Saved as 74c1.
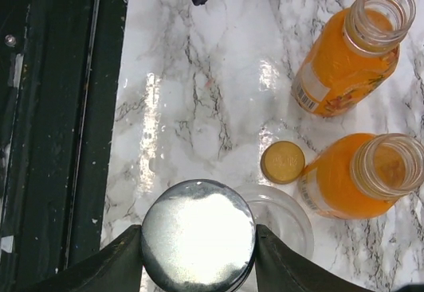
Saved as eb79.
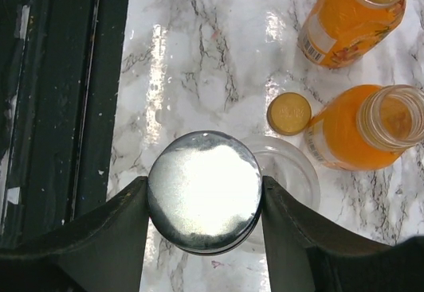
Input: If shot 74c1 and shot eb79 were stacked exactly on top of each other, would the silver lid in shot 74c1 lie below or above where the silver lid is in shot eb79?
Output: below
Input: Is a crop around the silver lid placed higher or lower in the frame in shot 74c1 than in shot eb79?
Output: lower
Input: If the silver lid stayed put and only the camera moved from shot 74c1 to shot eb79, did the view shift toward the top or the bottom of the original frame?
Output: the bottom
